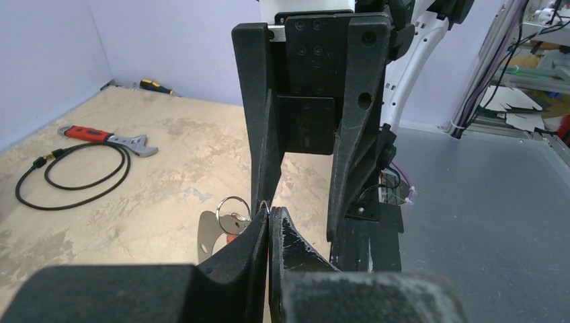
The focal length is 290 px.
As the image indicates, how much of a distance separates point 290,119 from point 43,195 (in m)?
0.569

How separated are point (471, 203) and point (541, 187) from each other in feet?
0.655

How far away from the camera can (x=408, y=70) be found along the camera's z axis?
450 mm

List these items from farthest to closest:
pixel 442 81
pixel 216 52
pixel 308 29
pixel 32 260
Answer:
1. pixel 216 52
2. pixel 442 81
3. pixel 32 260
4. pixel 308 29

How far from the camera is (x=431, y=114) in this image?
0.775 m

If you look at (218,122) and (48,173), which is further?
(218,122)

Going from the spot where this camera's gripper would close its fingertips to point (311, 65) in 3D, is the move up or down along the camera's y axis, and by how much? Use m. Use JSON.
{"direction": "up", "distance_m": 0.084}

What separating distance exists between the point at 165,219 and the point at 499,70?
82.8cm

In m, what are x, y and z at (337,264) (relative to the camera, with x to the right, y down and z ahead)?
(0.077, 0.159, 0.460)

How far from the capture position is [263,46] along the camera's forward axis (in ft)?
0.552

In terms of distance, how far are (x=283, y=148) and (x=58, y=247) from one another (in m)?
0.457

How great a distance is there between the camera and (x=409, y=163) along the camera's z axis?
0.663 metres

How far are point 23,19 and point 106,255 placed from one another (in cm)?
58.4

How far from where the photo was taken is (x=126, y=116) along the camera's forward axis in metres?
0.744

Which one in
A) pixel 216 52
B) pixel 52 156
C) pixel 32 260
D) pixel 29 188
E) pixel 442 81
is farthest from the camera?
pixel 216 52

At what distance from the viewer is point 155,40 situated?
0.812 meters

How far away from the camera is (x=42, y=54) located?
68.8cm

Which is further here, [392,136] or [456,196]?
[456,196]

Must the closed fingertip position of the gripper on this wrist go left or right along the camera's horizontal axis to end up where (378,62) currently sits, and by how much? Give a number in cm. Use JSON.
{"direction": "right", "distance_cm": 5.6}

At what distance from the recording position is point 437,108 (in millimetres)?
763

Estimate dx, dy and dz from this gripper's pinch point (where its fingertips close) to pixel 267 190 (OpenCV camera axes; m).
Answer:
(-0.005, -0.008, 0.028)

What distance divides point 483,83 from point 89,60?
1.048 m

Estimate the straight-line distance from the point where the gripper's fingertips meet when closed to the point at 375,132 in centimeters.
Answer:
8.4

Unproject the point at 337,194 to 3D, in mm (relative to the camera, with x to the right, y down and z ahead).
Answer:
(27, 17, 163)

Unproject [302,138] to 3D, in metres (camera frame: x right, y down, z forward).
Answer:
(0.009, -0.018, 0.199)

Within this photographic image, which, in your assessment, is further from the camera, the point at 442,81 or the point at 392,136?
the point at 442,81

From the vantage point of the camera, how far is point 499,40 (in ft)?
2.019
